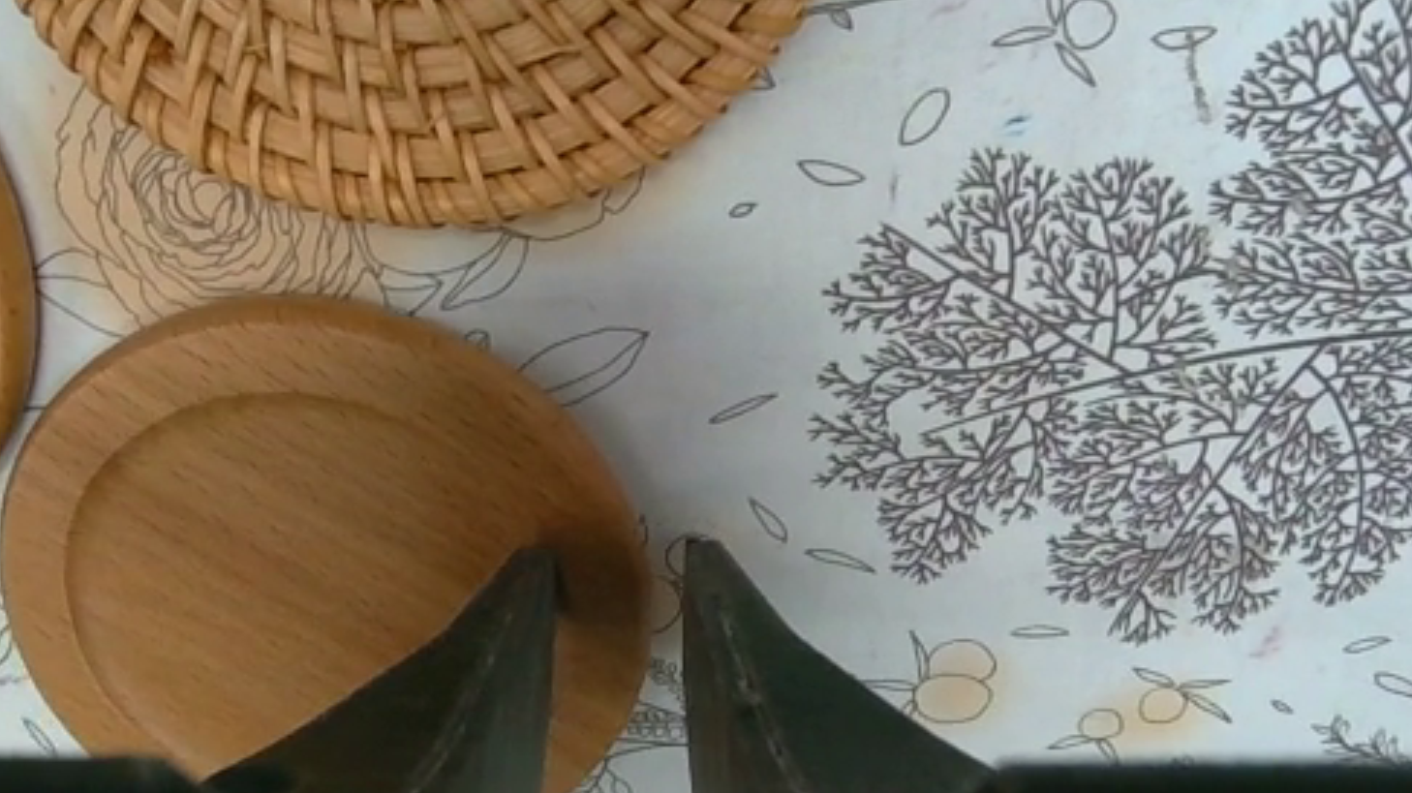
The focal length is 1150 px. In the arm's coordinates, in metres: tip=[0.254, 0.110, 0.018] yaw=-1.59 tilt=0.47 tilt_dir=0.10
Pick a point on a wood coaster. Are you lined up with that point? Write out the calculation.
Wood coaster: pixel (268, 495)
Spot straight below the gripper: (619, 560)
Offset right in the image ≈ -0.046 m
Offset up in the image ≈ 0.009 m
Image right, in the arm's axes = (cos(yaw), sin(yaw)) = (cos(-1.59), sin(-1.59)) = (-0.019, -1.000)
Image up, in the arm's axes = (-sin(yaw), cos(yaw)) = (1.000, -0.019)
Move = offset right * image right + offset up * image up = -0.046 * (-0.019, -1.000) + 0.009 * (1.000, -0.019) = (0.010, 0.046) m
Goal = tip + move = (0.254, 0.110) + (0.010, 0.046) = (0.264, 0.156) m
Distance to move = sqrt(0.010^2 + 0.046^2) = 0.047 m
Lined up (within 0.02 m)? 0.047 >= 0.02, so no
